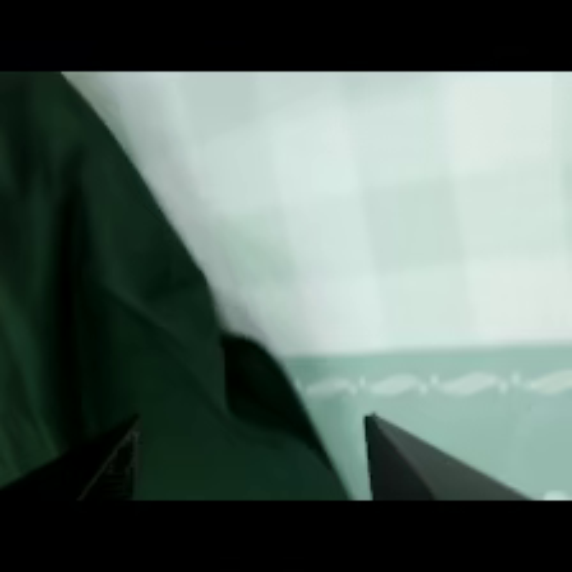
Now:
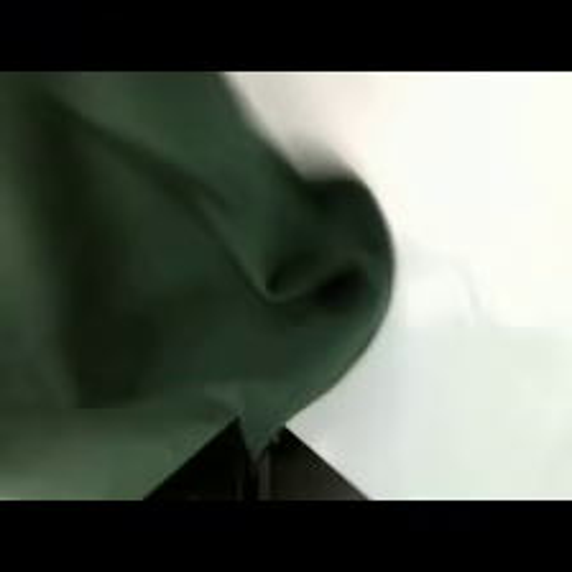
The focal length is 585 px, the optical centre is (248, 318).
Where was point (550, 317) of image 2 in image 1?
[411, 413]
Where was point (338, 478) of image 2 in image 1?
on the gripper
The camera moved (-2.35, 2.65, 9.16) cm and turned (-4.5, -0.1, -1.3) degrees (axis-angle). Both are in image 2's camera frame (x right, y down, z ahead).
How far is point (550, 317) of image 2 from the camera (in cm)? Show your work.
Match in image 1: (411, 413)
Lens distortion: small
Corrected for the turn = (411, 413) rotated by (4.5, 0.1, 1.3) degrees = (409, 370)
Shift in x = 409 − 550 = -141 px
Pixels from centre = 409 − 248 = 161 px
Depth = (focal length × move right − pixels from centre × move ahead) ÷ shift = (585 × (-2.35) − 161 × 9.16) ÷ (-141) = (-1374.75 − 1474.76) ÷ (-141) = -2849.51 ÷ (-141) = 20.2 cm
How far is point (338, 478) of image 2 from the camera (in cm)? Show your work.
Match in image 1: it moves with the camera, so can't triangulate
Depth ≈ 14.3 cm
